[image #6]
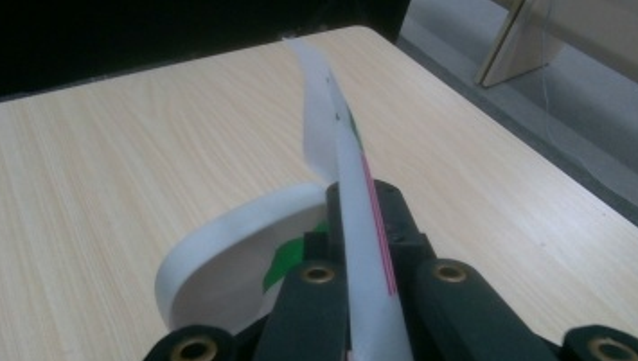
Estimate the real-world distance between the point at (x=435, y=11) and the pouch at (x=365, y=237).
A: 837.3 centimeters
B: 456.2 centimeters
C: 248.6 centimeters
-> C
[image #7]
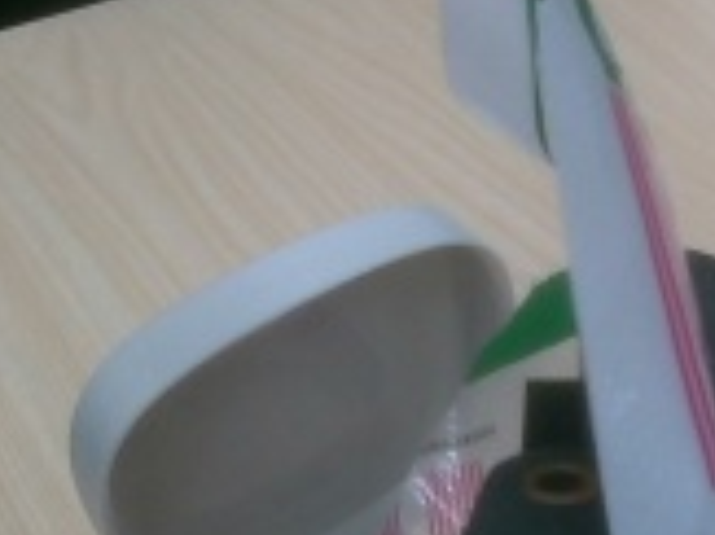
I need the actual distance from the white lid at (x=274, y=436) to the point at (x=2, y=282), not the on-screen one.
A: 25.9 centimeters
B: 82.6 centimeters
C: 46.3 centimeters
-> A
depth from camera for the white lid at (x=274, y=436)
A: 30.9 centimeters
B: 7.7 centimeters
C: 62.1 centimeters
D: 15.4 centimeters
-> D
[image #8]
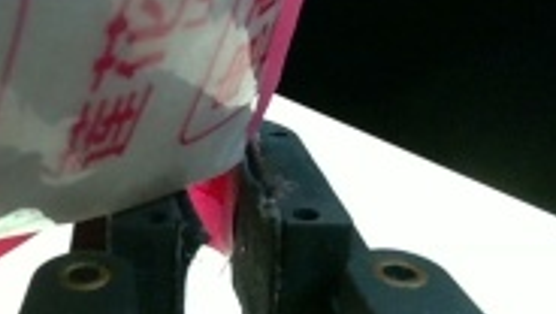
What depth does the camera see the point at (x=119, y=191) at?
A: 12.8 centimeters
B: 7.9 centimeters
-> B
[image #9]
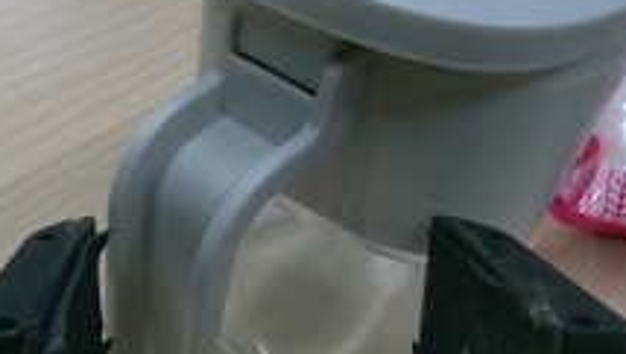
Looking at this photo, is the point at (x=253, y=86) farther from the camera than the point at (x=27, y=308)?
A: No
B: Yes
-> B
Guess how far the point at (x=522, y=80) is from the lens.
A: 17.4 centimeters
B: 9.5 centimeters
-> B
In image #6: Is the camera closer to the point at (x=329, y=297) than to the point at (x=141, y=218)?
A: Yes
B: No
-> A
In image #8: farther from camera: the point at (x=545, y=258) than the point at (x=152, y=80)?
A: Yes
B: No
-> A
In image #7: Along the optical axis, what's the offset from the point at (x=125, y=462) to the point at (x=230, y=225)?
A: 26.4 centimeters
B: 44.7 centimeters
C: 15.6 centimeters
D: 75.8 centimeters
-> A
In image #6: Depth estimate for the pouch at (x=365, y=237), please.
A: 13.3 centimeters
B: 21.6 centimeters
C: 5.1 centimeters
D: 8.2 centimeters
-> D
